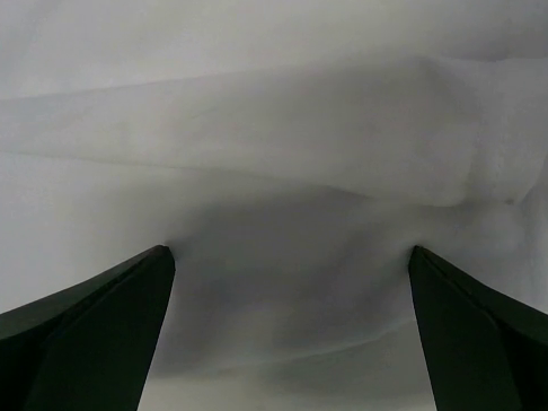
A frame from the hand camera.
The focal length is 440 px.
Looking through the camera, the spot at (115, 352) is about 10.9 cm away.
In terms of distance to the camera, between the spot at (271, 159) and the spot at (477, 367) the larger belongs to the spot at (271, 159).
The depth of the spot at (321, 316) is 15.9 cm.
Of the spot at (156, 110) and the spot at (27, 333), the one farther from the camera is the spot at (156, 110).
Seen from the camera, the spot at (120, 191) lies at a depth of 15.2 cm.
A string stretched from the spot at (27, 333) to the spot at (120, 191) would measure 7.8 cm.
